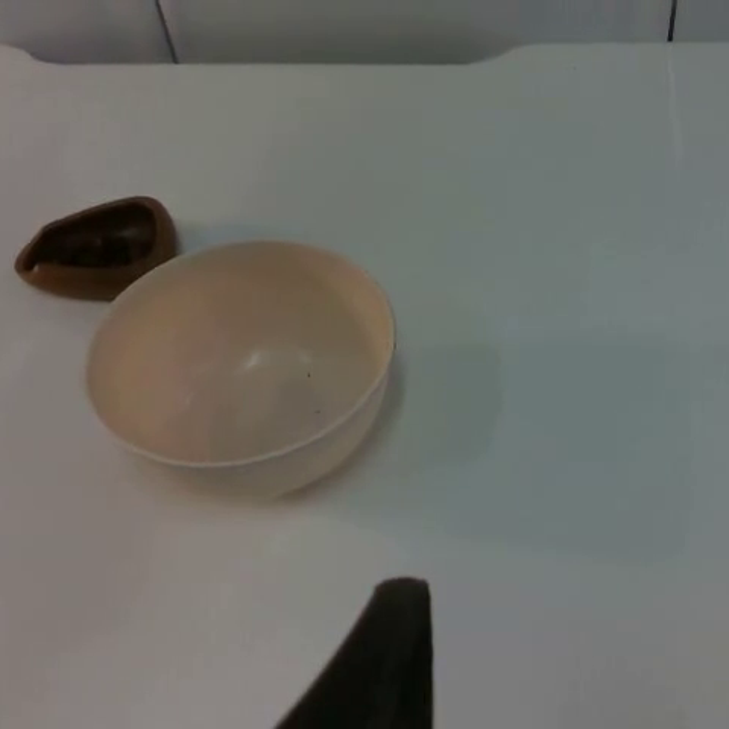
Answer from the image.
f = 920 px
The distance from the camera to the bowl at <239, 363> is 51 cm.
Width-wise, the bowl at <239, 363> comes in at 14 cm.
